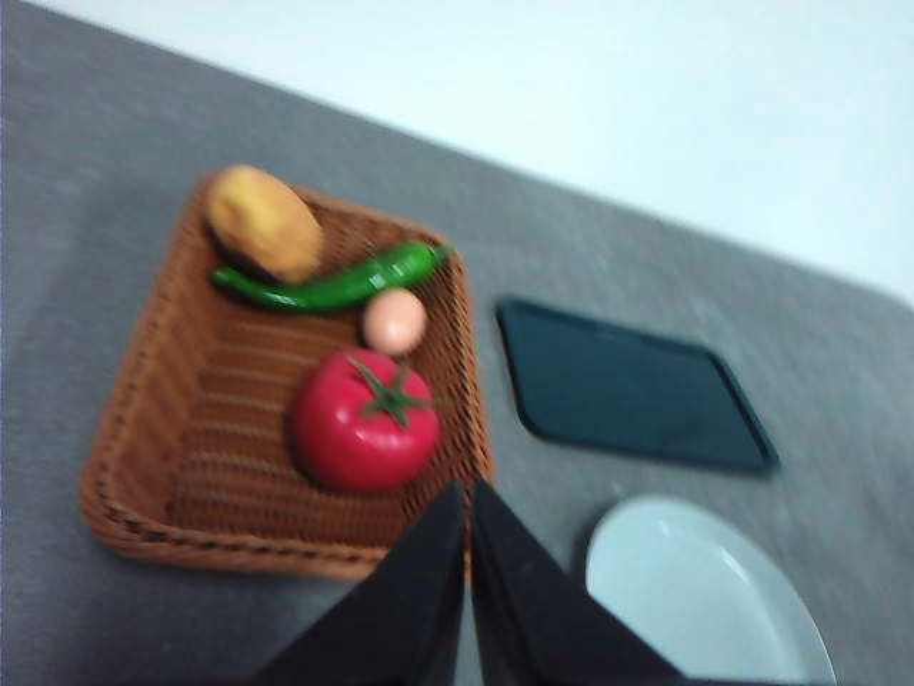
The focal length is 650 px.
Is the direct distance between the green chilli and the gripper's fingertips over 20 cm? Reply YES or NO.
YES

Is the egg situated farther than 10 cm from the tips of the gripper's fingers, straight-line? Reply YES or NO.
YES

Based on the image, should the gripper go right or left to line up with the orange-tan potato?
left

